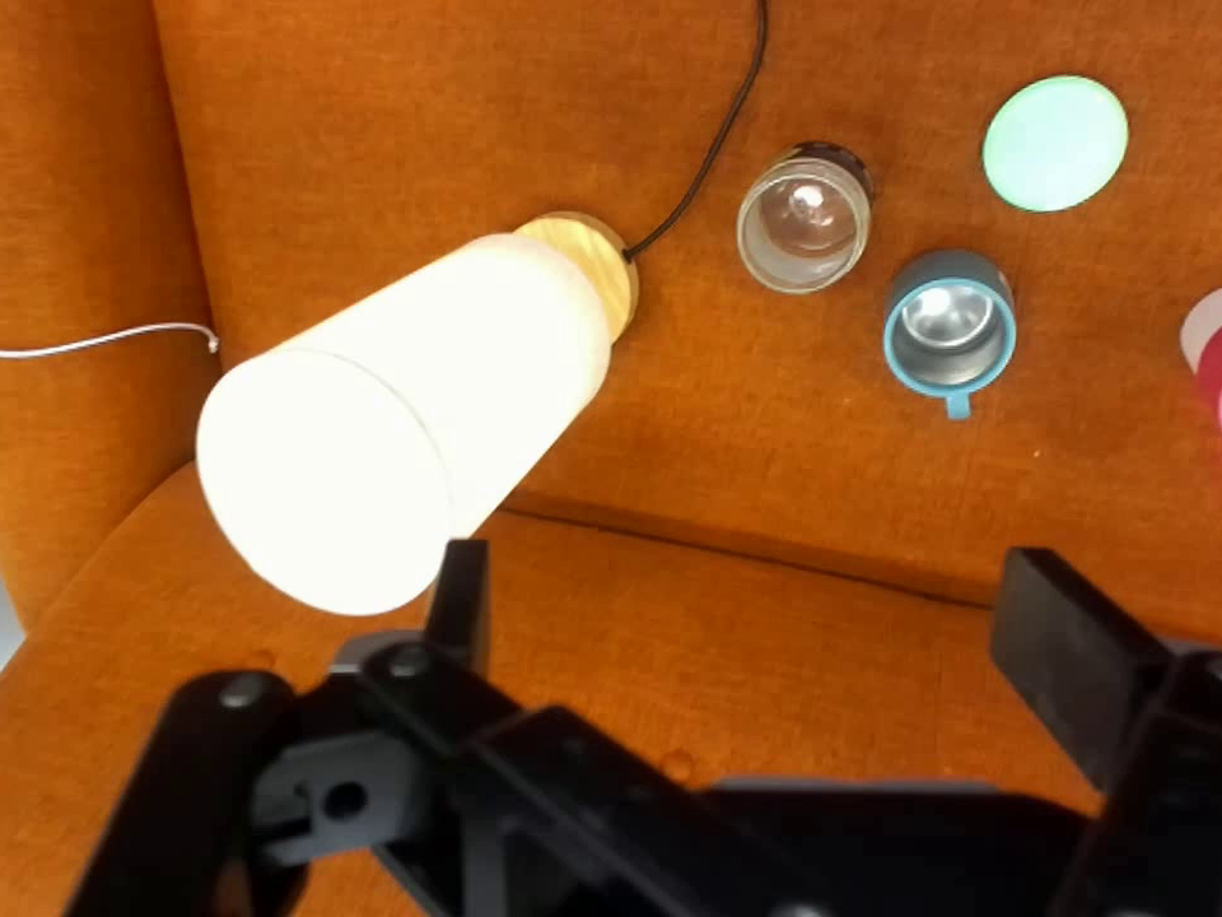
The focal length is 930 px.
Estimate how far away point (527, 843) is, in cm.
9.3
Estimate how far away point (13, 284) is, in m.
0.83
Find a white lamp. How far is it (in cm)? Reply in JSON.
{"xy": [377, 428], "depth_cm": 45.0}
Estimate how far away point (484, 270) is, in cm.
59.1
